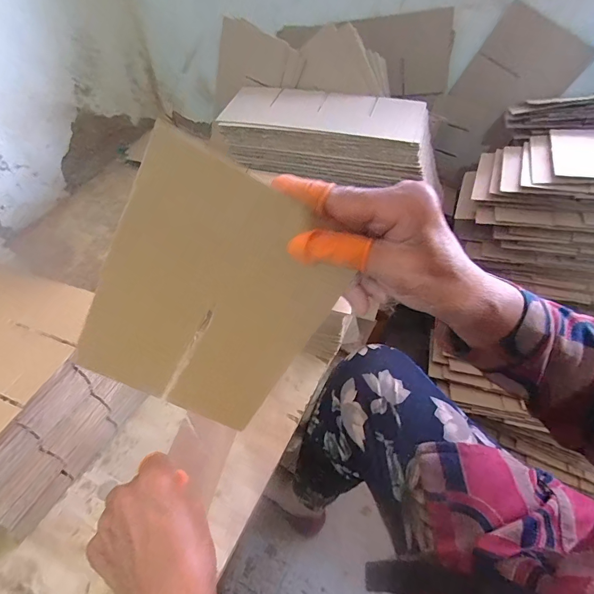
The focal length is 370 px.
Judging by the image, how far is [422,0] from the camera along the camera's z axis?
0.739 meters

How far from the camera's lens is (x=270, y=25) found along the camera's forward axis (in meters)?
0.808

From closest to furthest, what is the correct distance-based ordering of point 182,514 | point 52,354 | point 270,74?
point 182,514 → point 52,354 → point 270,74

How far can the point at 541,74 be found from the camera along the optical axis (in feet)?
2.283

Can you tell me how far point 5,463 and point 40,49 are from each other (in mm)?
753

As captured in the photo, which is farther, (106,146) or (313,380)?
(106,146)

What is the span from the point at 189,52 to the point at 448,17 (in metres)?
0.579

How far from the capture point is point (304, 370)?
605mm

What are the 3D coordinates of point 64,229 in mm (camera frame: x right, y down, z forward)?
(-490, -142, 783)

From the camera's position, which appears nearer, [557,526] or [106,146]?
[557,526]

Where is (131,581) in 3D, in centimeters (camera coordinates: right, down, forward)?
(-10.4, 17.9, 23.5)

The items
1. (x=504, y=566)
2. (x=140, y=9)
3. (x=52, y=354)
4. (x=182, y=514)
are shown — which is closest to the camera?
(x=182, y=514)

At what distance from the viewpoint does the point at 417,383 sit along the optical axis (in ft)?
1.518

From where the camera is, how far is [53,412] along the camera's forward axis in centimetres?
44.0

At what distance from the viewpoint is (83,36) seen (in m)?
0.800

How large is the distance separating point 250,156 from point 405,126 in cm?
29.1

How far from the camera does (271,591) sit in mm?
679

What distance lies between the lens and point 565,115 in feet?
1.936

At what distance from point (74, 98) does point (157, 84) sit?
22.8 centimetres

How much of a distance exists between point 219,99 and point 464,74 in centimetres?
49.6

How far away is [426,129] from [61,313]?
666 millimetres

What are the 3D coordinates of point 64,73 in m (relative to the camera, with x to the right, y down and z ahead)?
(-0.483, -0.463, 0.773)

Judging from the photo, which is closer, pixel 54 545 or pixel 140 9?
pixel 54 545
